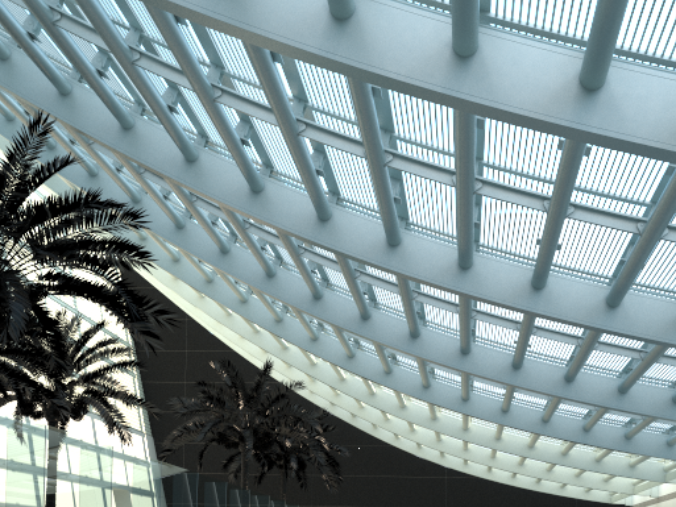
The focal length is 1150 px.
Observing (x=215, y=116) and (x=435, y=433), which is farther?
(x=435, y=433)

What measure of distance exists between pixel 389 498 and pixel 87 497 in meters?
29.3

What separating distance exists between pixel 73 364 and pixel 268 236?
10761 mm

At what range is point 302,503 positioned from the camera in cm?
4490

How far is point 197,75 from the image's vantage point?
39.5 feet

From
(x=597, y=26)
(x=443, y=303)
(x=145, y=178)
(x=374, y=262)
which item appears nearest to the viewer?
(x=597, y=26)

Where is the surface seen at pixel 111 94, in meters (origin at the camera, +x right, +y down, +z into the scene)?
(-2.74, -1.85, 14.93)

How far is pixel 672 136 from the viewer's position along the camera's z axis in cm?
866

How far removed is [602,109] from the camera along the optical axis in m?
8.77

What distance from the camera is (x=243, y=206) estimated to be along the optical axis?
15426mm

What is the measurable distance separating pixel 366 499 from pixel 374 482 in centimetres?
75

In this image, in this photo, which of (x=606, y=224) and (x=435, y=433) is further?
(x=435, y=433)

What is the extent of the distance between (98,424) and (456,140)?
101 ft

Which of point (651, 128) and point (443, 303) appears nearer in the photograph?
point (651, 128)

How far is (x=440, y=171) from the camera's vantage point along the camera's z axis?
1219 cm

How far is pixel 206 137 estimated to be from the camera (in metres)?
15.8

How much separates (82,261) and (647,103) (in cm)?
917

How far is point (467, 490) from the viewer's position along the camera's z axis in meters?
44.3

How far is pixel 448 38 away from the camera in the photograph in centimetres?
903

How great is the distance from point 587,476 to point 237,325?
12.9 m

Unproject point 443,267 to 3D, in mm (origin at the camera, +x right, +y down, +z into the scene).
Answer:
(1336, 192, 14931)

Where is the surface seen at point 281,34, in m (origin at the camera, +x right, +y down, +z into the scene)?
(-0.41, -1.56, 9.19)

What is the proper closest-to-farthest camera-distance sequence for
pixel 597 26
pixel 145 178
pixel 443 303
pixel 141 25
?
pixel 597 26
pixel 141 25
pixel 443 303
pixel 145 178
